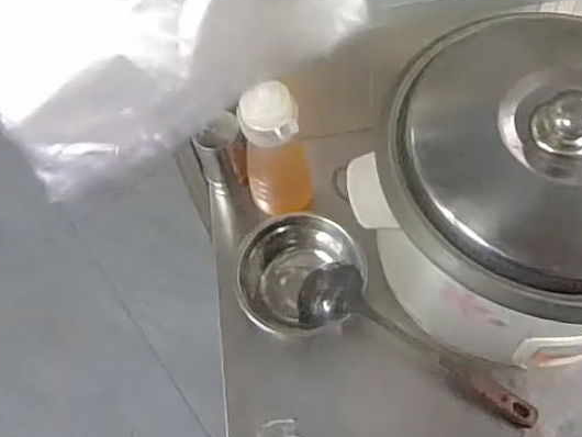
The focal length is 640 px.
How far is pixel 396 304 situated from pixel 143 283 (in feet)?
3.54

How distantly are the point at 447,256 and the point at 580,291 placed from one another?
0.11 meters

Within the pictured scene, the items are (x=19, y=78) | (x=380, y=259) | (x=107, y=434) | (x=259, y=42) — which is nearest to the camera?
(x=19, y=78)

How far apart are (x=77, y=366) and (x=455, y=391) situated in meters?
1.18

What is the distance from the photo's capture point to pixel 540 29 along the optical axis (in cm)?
71.6

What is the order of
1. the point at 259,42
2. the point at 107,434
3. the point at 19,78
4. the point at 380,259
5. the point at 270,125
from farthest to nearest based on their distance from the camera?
the point at 107,434 > the point at 380,259 > the point at 270,125 > the point at 259,42 > the point at 19,78

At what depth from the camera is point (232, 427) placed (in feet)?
2.46

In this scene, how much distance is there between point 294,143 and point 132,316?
40.38 inches

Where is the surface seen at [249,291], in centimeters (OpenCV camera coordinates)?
(-4.9, 8.7, 77.5)

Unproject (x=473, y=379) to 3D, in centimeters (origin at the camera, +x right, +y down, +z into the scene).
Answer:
(20.5, 18.0, 72.0)

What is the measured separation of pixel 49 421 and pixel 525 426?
4.147ft

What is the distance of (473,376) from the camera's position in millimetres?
720

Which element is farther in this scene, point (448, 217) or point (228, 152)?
point (228, 152)

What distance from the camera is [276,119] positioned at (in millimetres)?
690

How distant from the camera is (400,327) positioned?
2.481 feet

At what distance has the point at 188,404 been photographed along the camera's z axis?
1600 mm

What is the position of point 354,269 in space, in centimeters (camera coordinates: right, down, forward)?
(7.4, 5.9, 74.7)

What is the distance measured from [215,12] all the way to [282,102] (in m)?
0.46

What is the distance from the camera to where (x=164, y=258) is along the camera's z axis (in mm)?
1701

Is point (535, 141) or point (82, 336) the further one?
point (82, 336)

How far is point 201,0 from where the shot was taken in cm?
22.9

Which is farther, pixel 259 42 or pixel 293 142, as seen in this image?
pixel 293 142

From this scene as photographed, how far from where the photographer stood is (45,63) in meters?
0.21
